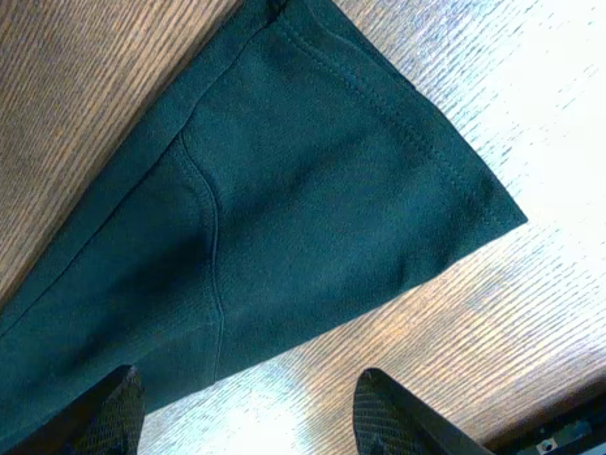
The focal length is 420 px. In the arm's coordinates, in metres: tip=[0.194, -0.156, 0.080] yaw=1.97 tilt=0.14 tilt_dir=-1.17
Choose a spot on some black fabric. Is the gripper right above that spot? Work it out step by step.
Black fabric: at (293, 193)
Spot straight below the gripper: (279, 227)
Error right in the image ≈ 0.005 m
Error up in the image ≈ 0.015 m
Image right, in the arm's axes = (cos(yaw), sin(yaw)) = (cos(1.97), sin(1.97)) = (-0.389, 0.921)
Image up, in the arm's axes = (-sin(yaw), cos(yaw)) = (-0.921, -0.389)
Move = error right · image right + error up · image up = 0.005 · (-0.389, 0.921) + 0.015 · (-0.921, -0.389) = (-0.016, -0.001) m
Target = tip + move = (0.194, -0.156) + (-0.016, -0.001) = (0.178, -0.157) m
Distance to move = √((-0.016)² + (-0.001)²) = 0.016 m
Lined up (within 0.02 m)? 0.016 < 0.02, so yes
